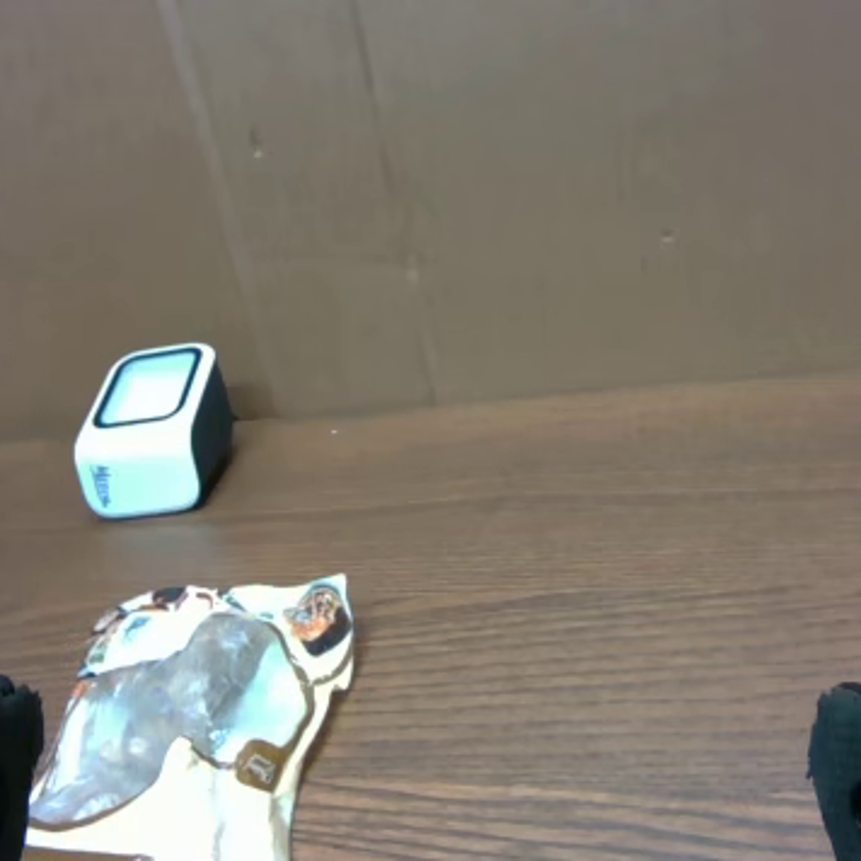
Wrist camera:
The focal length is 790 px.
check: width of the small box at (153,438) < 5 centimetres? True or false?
False
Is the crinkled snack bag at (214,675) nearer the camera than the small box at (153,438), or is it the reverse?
Weighing the crinkled snack bag at (214,675) against the small box at (153,438) for camera distance, the nearer is the crinkled snack bag.
